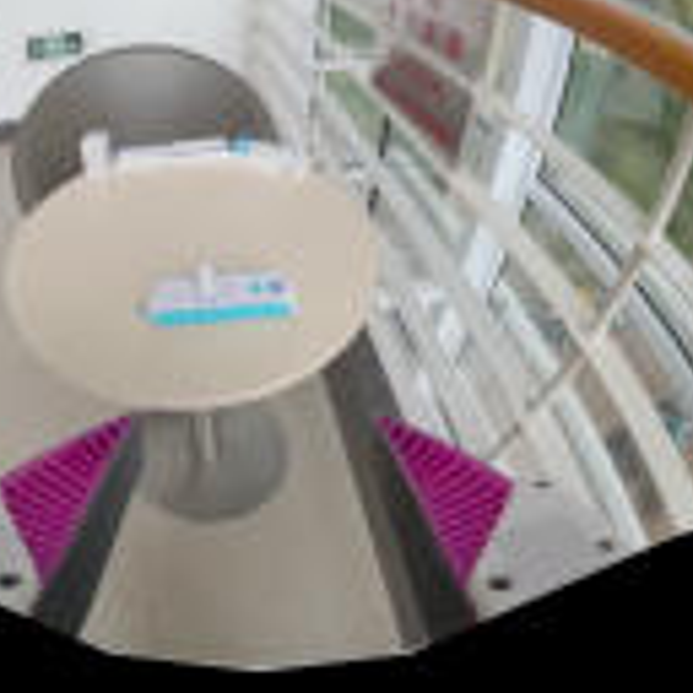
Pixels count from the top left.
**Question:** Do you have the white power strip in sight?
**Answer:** Yes.

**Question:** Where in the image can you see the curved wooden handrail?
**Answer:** (576, 18)

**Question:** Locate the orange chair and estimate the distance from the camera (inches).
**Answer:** No orange chair visible.

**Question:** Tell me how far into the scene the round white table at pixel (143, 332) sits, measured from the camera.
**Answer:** 22.2in.

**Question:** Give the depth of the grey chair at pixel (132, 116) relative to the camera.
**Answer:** 48.3in.

